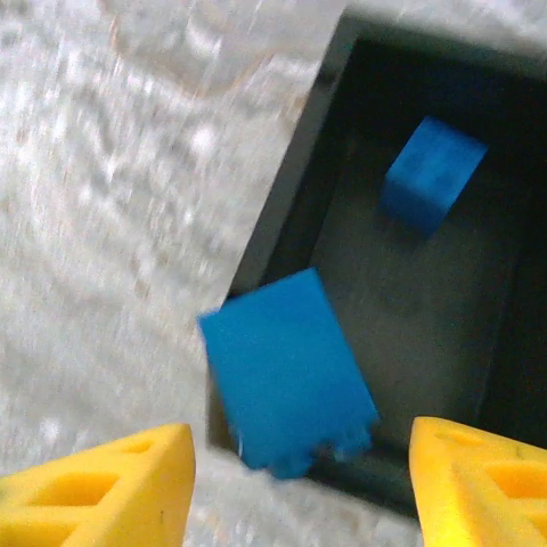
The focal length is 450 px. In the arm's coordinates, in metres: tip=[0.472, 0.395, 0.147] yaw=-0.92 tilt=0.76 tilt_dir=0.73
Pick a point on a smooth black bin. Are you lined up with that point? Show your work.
Smooth black bin: pixel (445, 331)
Where the gripper would land if it went straight down: (302, 442)
Offset right in the picture ≈ 0.061 m
Offset up in the picture ≈ 0.044 m
Picture right, in the arm's axes = (cos(yaw), sin(yaw)) = (cos(-0.92), sin(-0.92)) = (0.606, -0.796)
Picture up, in the arm's axes = (-sin(yaw), cos(yaw)) = (0.796, 0.606)
Move = offset right × picture right + offset up × picture up = 0.061 × (0.606, -0.796) + 0.044 × (0.796, 0.606) = (0.072, -0.022) m
Goal = tip + move = (0.472, 0.395) + (0.072, -0.022) = (0.544, 0.373) m
Length of the move = √(0.072² + (-0.022)²) = 0.075 m
Lined up (within 0.02 m)? 0.075 ≥ 0.02, so no
